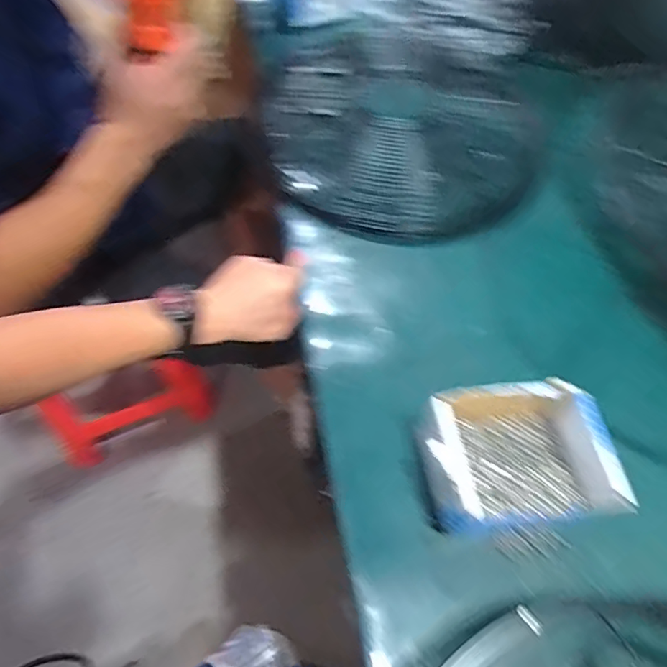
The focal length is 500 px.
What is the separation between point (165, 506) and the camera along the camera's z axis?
112.4 cm

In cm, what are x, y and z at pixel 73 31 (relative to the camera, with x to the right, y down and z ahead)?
(-35.2, -41.0, 67.8)

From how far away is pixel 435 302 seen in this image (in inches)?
23.35

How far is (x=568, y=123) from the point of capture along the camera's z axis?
0.72m

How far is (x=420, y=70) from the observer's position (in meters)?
0.73

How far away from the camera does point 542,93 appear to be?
75.6 cm

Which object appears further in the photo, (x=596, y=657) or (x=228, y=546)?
(x=228, y=546)

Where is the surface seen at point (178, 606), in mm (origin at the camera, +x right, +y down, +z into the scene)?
(-316, 558, 1019)

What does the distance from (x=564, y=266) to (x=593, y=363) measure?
130mm

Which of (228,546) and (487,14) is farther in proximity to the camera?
(228,546)

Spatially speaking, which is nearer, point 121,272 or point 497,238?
point 497,238

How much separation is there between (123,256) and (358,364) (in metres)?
0.45

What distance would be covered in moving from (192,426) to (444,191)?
0.91 meters

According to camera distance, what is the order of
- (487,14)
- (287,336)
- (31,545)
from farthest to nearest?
(31,545) → (487,14) → (287,336)

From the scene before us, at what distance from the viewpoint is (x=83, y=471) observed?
1163 mm

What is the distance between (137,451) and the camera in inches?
47.77

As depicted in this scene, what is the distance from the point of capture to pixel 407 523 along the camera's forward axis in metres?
0.45

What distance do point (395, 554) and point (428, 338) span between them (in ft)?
0.79

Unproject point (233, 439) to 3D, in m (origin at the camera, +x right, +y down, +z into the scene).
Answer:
(-0.227, 0.240, 1.131)

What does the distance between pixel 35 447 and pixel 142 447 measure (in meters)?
0.23

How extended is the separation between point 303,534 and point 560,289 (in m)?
0.71

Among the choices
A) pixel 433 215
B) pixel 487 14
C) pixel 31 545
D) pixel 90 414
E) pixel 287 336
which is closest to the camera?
pixel 287 336

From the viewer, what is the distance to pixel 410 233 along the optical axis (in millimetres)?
616
